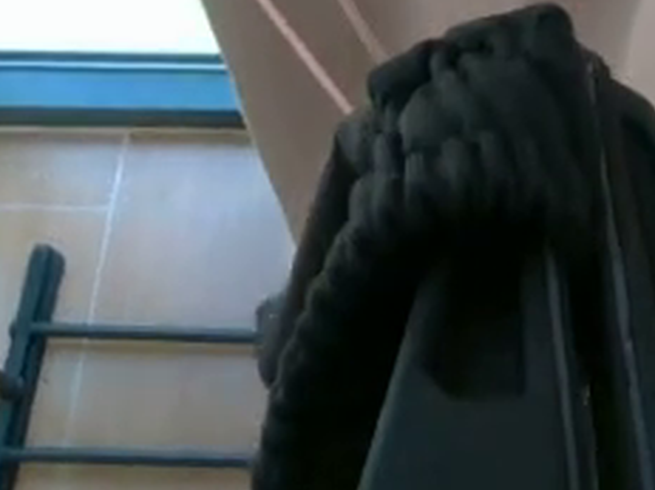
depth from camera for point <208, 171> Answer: 1.45 meters
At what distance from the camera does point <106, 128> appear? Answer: 1.50 meters
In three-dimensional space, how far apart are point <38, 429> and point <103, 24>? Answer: 0.57 meters
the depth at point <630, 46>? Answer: 0.82 meters
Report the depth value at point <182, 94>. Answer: 1.44 meters
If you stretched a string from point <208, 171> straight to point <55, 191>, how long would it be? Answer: 0.23 meters
